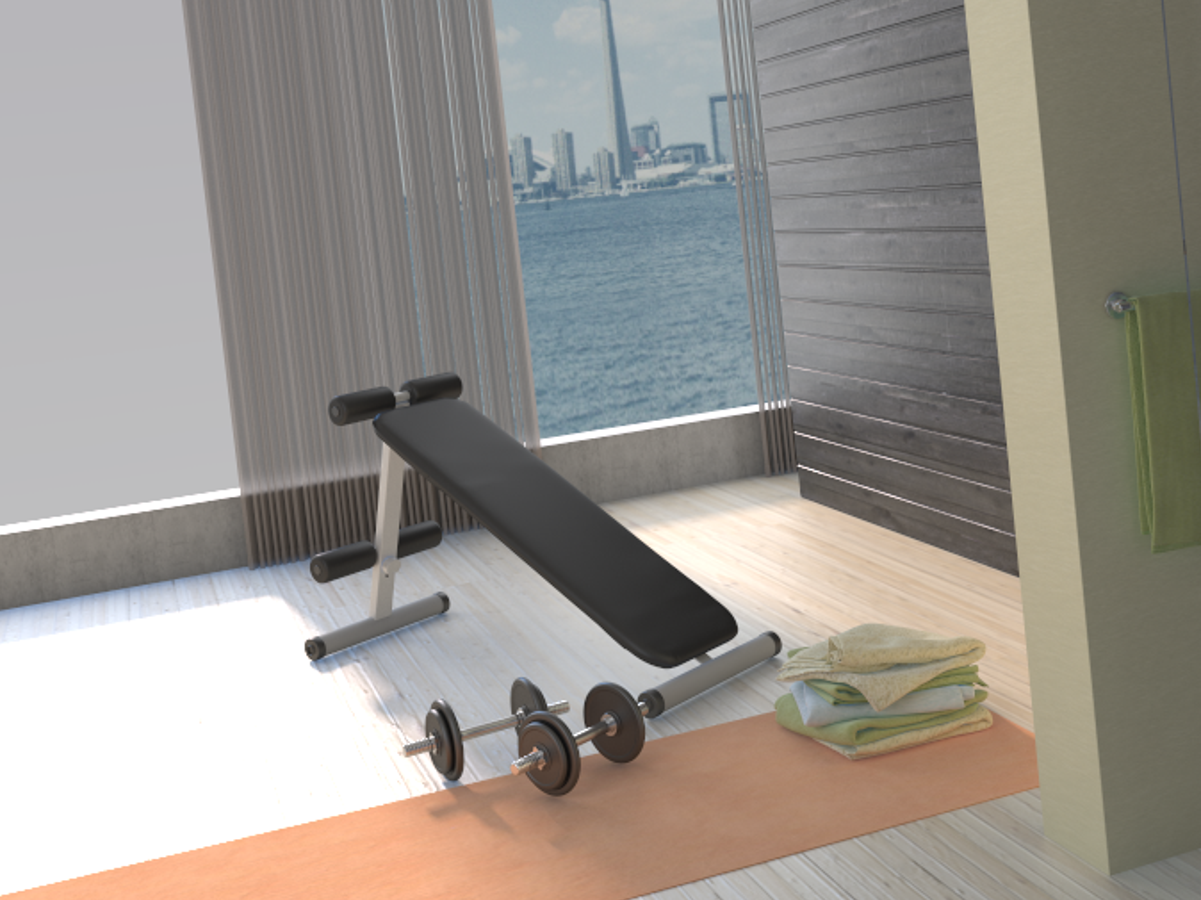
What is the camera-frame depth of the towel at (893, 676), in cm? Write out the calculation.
Edges: (786, 661), (979, 661)
Actual size parallel to the image plane: about 43.1 cm
Size in the image = 979 - 786 = 193 px
Focal length: about 1580 px
Distance = focal length * actual size / size in the image = 1580 * 43.1 / 193 = 352.8 cm
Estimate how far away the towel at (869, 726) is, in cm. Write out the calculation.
Edges: (777, 719), (977, 714)
Actual size parallel to the image plane: about 44.2 cm
Size in the image = sqrt((977 - 777)^2 + (719 - 714)^2) = 200 px
Distance = focal length * actual size / size in the image = 1580 * 44.2 / 200 = 349.2 cm
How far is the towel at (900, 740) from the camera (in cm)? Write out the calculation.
Edges: (841, 754), (992, 713)
Actual size parallel to the image plane: about 34.4 cm
Size in the image = sqrt((992 - 841)^2 + (754 - 713)^2) = 156 px
Distance = focal length * actual size / size in the image = 1580 * 34.4 / 156 = 348.4 cm
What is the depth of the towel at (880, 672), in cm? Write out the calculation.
Edges: (778, 676), (984, 645)
Actual size parallel to the image plane: about 46.0 cm
Size in the image = sqrt((984 - 778)^2 + (676 - 645)^2) = 208 px
Distance = focal length * actual size / size in the image = 1580 * 46.0 / 208 = 349.4 cm
